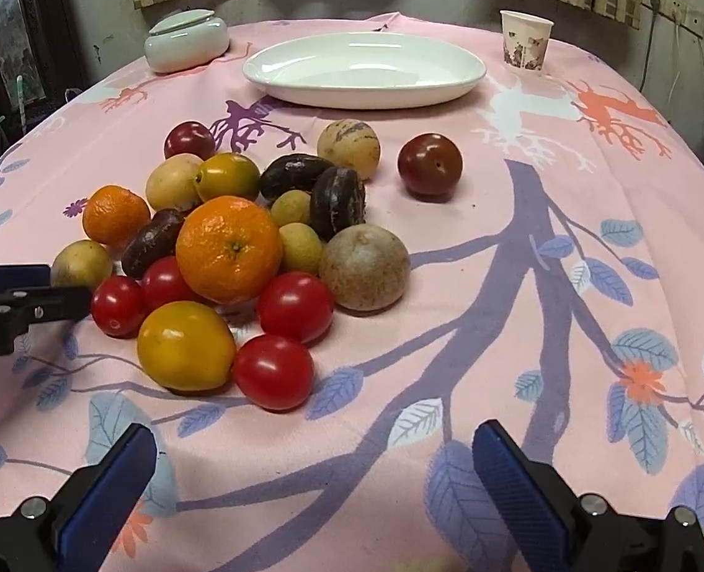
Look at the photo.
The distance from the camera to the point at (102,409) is 13.4 centimeters.
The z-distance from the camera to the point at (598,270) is 18.8 centimeters.
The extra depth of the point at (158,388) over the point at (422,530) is 3.3 centimeters.
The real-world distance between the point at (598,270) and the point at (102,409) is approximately 26.5 centimeters.
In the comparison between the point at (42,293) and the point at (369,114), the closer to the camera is the point at (42,293).
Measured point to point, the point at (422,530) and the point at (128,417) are 12.2 centimeters apart.
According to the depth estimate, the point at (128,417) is 13.0 centimeters from the camera.
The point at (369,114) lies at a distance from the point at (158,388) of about 27.2 centimeters.
